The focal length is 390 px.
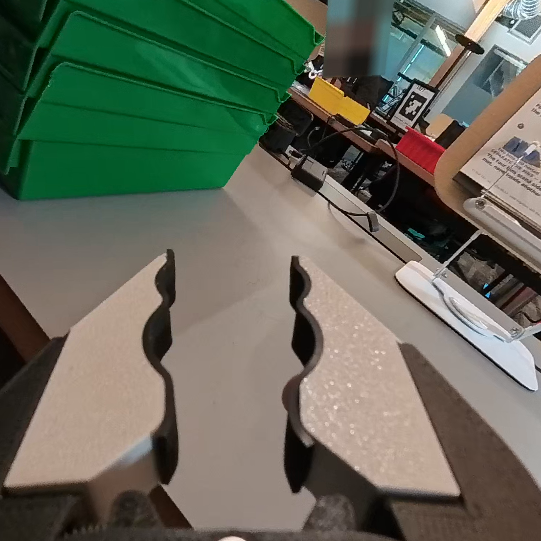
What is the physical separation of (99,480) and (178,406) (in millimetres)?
155

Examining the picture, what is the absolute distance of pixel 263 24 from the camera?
1.072 ft

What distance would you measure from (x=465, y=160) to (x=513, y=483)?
52.8 cm

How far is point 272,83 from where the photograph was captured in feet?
1.31

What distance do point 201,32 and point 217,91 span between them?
0.198ft

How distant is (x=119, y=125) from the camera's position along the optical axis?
0.28m

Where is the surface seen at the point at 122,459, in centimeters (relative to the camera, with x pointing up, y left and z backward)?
(-3.2, 2.5, -6.2)

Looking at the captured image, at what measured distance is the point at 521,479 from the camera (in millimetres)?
66

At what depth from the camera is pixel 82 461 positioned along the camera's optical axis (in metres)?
0.06

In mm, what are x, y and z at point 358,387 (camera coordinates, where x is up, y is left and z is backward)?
(-24, -17, -81)

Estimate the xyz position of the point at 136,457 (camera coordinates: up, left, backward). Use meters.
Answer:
(-0.032, 0.023, -0.064)

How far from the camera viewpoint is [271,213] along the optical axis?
519 millimetres

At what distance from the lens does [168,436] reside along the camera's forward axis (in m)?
0.07

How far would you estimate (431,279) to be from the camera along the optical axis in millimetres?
672

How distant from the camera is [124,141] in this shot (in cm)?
29.8
